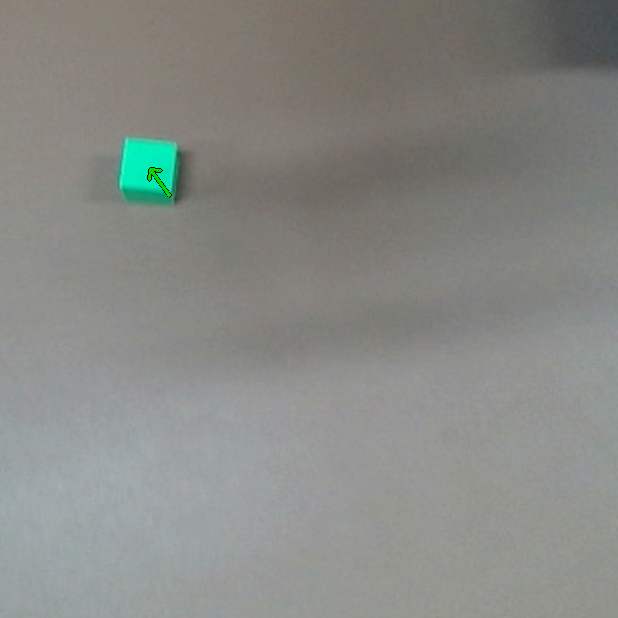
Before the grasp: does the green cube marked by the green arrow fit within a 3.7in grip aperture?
Yes
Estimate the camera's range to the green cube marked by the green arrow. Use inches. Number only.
19.6
